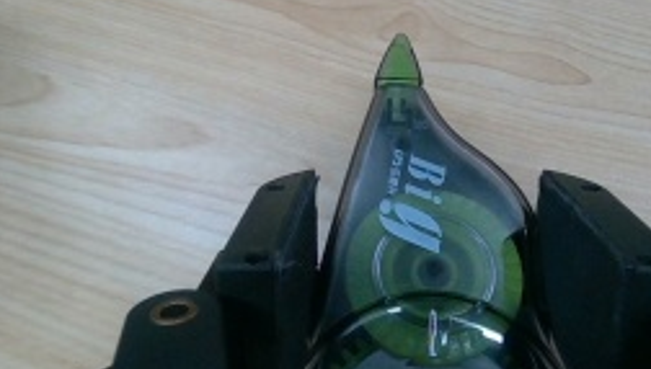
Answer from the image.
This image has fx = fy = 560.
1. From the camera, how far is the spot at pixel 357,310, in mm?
83
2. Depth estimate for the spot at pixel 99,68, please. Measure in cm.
17.3
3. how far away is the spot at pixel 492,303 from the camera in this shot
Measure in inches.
3.3
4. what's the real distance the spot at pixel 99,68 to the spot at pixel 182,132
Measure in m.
0.037
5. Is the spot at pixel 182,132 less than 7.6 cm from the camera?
no
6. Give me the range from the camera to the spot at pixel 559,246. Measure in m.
0.089
